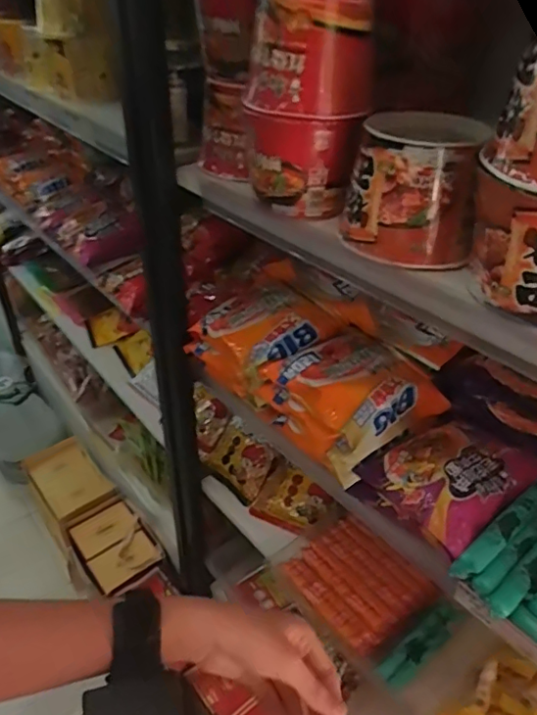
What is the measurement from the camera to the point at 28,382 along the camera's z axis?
1.826 m

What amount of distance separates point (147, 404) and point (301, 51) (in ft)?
2.937

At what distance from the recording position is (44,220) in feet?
4.021

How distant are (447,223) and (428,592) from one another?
56.5cm

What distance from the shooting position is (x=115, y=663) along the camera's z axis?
0.426 meters

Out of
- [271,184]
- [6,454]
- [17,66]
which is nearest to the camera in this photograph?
[271,184]

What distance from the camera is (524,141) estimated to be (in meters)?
0.380

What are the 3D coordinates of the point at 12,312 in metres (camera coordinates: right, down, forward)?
(-0.923, -0.161, 2.016)

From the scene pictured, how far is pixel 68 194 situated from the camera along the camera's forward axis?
133.6 centimetres

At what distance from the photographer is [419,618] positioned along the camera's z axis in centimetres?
82.3

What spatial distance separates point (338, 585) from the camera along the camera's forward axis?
83.1 cm

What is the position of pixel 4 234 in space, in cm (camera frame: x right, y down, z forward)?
(-93.0, -43.3, 197.2)

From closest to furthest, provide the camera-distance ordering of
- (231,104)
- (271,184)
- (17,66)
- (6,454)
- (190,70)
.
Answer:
(271,184) < (231,104) < (190,70) < (17,66) < (6,454)

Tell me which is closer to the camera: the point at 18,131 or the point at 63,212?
the point at 63,212

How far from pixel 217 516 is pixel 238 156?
0.771 metres

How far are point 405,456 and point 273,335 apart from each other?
0.745 feet

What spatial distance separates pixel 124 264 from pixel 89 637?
70.1cm

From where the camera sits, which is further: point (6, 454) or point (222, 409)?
point (6, 454)

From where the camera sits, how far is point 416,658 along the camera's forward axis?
2.600 ft

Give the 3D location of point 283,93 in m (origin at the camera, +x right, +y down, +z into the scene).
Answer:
(0.014, -0.242, 0.513)

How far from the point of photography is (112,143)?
2.990ft

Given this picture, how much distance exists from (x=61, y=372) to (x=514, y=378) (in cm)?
140.7

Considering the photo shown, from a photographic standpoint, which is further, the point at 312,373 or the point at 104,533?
the point at 104,533
